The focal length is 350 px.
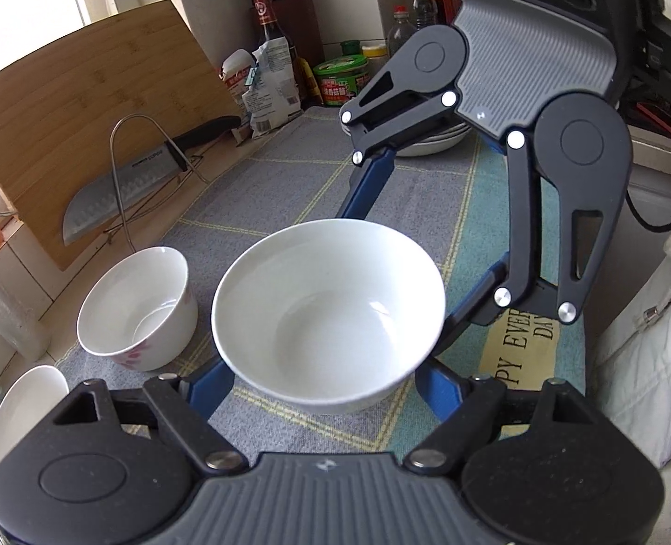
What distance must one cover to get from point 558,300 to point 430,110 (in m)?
0.10

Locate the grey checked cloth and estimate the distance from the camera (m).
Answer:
(284,182), 0.411 m

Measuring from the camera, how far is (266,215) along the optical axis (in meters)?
0.37

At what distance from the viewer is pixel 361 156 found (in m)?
0.18

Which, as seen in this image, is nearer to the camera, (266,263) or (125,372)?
(266,263)

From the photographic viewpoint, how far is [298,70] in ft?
1.82

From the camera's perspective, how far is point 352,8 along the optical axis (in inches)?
21.72

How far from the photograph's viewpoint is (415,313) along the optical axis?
0.16 metres

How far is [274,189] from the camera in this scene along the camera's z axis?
40.4 centimetres

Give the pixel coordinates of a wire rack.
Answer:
(138, 164)

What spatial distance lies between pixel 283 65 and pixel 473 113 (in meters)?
0.51

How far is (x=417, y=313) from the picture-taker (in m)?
0.16

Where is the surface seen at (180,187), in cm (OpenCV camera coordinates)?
(-22.8, -12.6, 46.4)

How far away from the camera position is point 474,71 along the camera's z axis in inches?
4.96

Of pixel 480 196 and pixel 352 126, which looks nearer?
pixel 352 126

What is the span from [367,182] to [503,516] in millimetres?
168

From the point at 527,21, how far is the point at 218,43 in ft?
1.98

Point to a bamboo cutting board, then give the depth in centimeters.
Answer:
(92, 117), 30.1 centimeters

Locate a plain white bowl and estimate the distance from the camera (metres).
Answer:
(326,309), 0.191 metres

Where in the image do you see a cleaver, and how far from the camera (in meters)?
[112,204], 0.328 meters

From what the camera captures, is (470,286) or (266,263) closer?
(266,263)

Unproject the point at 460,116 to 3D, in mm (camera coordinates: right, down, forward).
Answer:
(56, -69, 135)
